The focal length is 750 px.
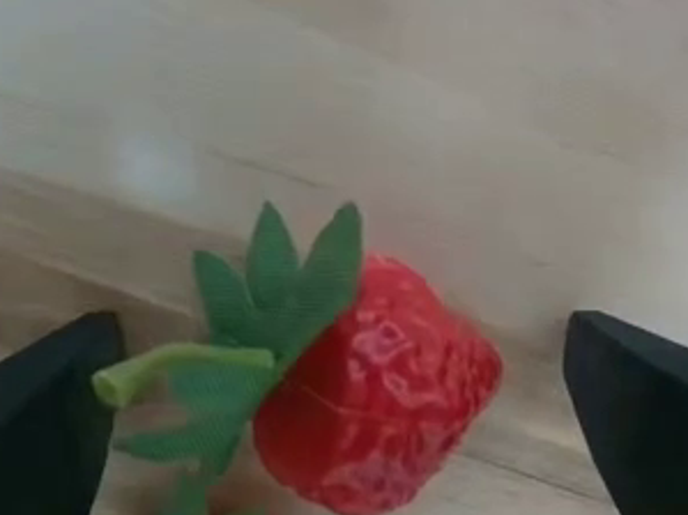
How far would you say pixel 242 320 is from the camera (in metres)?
0.10

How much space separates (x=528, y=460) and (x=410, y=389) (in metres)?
0.04

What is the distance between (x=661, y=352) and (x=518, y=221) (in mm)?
26

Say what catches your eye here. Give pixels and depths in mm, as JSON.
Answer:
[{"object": "green leafy cap", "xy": [293, 306], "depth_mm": 97}]

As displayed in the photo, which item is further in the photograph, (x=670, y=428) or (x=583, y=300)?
(x=583, y=300)

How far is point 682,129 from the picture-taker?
10.6 centimetres

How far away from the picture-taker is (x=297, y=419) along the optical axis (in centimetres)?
9.4

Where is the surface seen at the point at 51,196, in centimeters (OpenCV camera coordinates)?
(-4.0, -0.8, 10.0)

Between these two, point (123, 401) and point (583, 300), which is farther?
point (583, 300)

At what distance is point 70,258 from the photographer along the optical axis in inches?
4.08

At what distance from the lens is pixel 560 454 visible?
122 mm

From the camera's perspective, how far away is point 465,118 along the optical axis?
0.335 feet

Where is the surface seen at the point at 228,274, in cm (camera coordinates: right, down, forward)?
(-1.6, 0.2, 10.5)

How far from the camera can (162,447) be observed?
0.10 m

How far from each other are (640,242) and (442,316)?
0.03m

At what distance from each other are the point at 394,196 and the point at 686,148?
0.136ft

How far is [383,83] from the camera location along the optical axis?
0.10m
